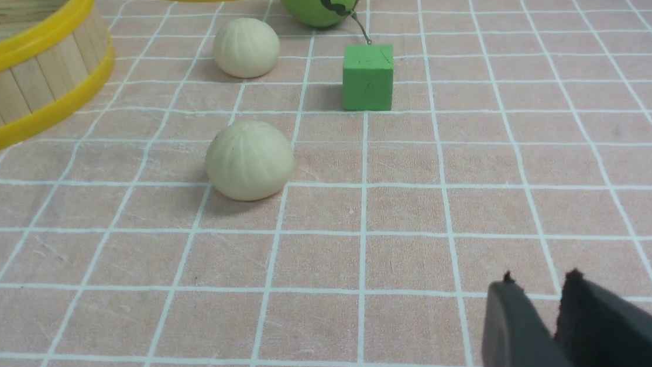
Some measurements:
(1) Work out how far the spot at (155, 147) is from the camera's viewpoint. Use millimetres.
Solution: 379
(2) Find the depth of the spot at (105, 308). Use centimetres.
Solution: 28
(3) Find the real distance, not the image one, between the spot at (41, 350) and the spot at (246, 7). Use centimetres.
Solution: 39
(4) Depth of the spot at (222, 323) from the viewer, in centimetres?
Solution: 27
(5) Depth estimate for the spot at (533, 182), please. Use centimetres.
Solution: 33
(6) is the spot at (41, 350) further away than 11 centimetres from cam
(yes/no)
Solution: Yes
